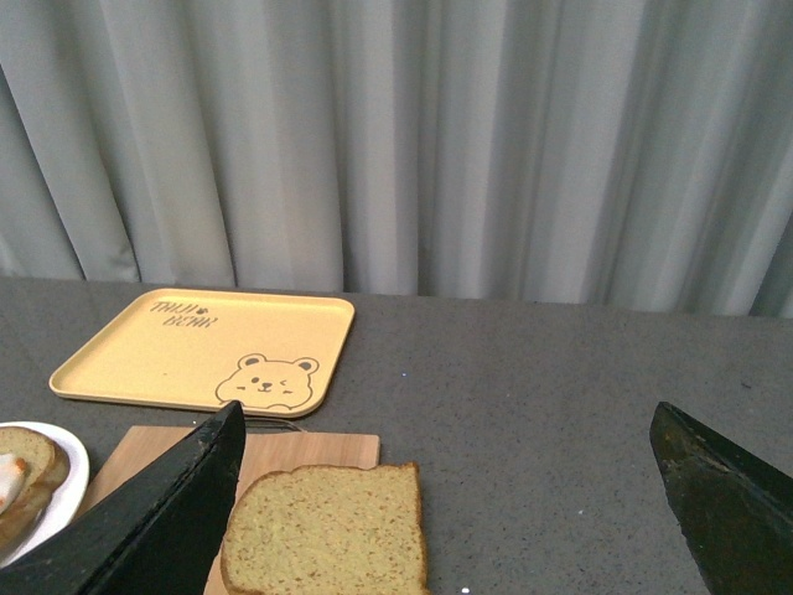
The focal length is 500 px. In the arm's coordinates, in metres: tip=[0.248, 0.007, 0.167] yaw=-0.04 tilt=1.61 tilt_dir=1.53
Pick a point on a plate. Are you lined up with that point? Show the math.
Plate: at (67, 498)
Where the gripper would land, going straight down: below the picture
Gap right in the picture ≈ -0.279 m
Gap up in the picture ≈ 0.192 m
Picture right, in the arm's axes = (cos(yaw), sin(yaw)) = (cos(-0.04), sin(-0.04)) = (0.999, -0.040)
Picture up, in the arm's axes = (-sin(yaw), cos(yaw)) = (0.040, 0.999)
Move = gap right × picture right + gap up × picture up = -0.279 × (0.999, -0.040) + 0.192 × (0.040, 0.999) = (-0.271, 0.203) m
Target = tip + move = (0.248, 0.007) + (-0.271, 0.203) = (-0.023, 0.210) m
Distance to move = √((-0.271)² + 0.203²) = 0.339 m
Lined up (within 0.02 m)? 0.339 ≥ 0.02, so no
